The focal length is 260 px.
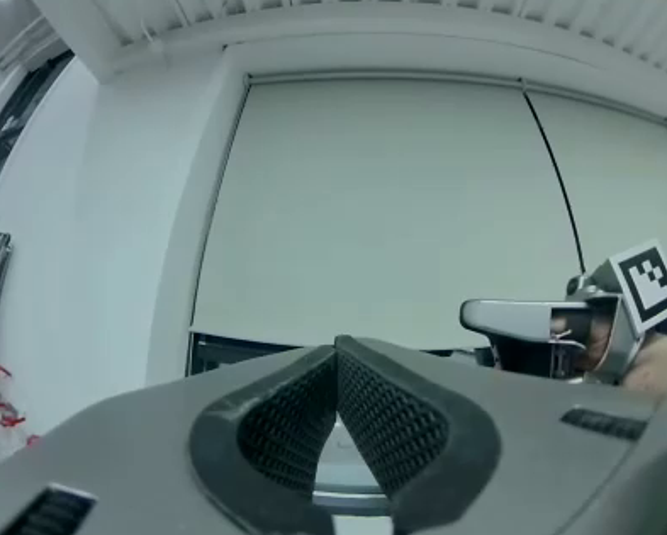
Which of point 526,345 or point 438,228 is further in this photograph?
point 438,228

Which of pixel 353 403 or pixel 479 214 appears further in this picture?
pixel 479 214

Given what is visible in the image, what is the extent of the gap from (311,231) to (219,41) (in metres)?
1.21

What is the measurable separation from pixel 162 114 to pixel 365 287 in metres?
1.23

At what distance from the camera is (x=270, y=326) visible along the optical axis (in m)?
0.94

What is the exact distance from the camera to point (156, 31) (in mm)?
977

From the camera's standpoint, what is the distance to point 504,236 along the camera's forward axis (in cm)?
91.6

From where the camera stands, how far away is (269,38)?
0.99 meters

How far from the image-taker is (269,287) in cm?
96.8

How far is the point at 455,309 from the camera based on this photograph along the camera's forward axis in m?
0.89

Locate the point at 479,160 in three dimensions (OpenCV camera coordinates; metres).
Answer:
(0.660, -0.456, 0.983)

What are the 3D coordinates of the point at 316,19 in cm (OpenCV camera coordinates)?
(-8.7, -120.7, 89.5)

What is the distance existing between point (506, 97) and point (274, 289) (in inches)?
59.70

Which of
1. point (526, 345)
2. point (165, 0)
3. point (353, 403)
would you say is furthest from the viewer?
point (165, 0)

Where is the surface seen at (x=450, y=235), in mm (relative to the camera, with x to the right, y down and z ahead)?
(456, -115, 940)

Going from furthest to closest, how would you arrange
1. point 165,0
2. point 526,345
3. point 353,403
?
point 165,0 > point 526,345 > point 353,403

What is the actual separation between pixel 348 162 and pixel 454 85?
2.503 feet

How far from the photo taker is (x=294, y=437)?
0.08 metres

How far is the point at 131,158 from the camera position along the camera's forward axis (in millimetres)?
909

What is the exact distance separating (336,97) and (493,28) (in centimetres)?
93.9

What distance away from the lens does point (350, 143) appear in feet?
3.44

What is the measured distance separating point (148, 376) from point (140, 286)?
1.004ft
